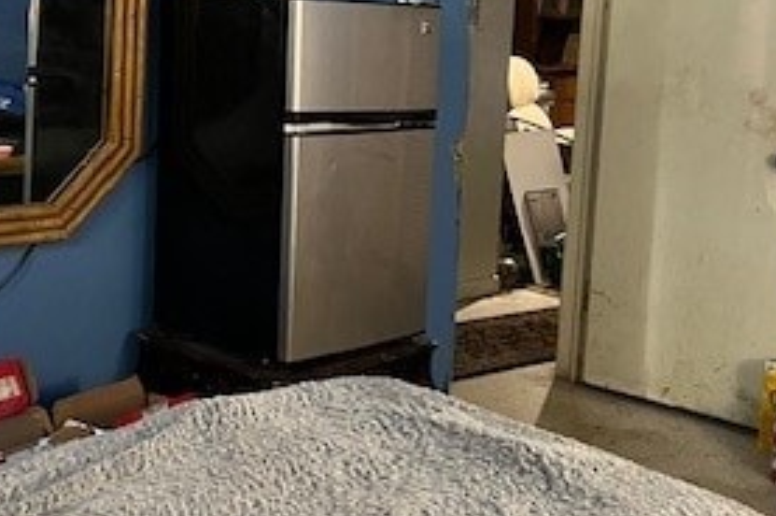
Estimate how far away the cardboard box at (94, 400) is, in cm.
293.5
